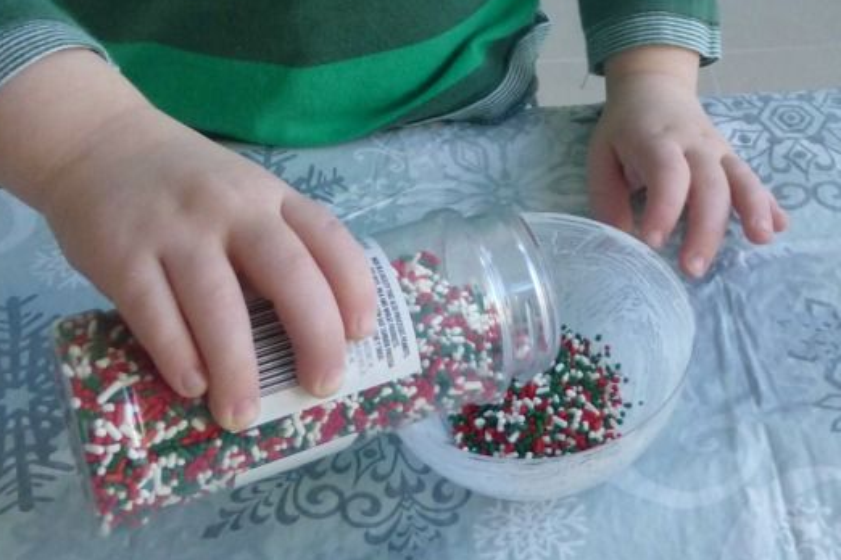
| length estimate for the plastic sprinkle bottle | 14.0 centimeters |
| depth to the plastic sprinkle bottle | 43.8 centimeters |
